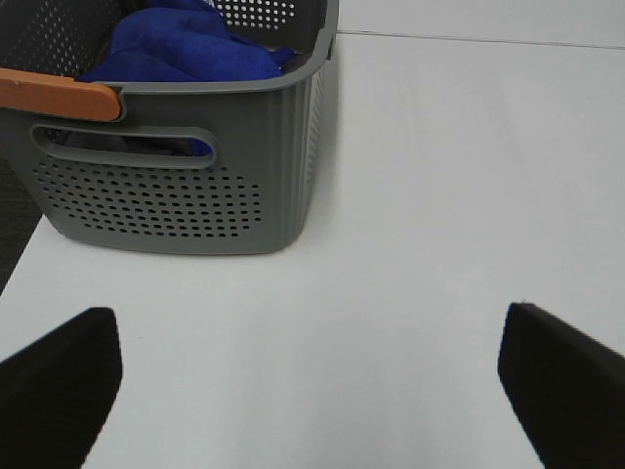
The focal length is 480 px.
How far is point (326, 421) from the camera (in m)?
0.345
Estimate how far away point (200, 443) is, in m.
0.334
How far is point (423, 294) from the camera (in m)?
0.413
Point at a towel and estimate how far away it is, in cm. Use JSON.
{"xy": [181, 47], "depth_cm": 47.1}
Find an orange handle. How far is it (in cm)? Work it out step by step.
Position in the image: (59, 96)
Opposite edges: (57, 117), (62, 76)
Size in the image = √((62 − 57)² + (117 − 76)²) = 41 px
Physical size ≈ 2.5 cm
Depth = focal length × physical size / size in the image = 480 × 2.5 / 41 = 29.3 cm
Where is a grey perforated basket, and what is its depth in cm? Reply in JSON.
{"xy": [187, 195], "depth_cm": 36.3}
